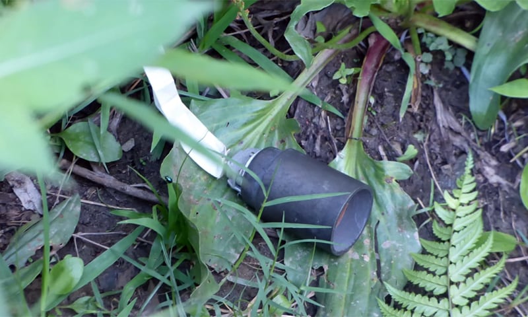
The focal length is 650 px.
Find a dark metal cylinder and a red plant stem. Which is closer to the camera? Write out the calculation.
Dark metal cylinder: at (313, 211), depth ≈ 31.5 cm
Red plant stem: at (367, 80), depth ≈ 36.6 cm
Depths: 31.5 < 36.6
Closer to the camera: dark metal cylinder
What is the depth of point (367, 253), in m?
0.338
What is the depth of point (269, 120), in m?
0.346
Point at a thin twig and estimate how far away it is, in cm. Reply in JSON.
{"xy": [110, 181], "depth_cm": 32.1}
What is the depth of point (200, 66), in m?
0.171
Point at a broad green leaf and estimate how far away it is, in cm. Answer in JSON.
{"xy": [202, 187], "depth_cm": 32.1}
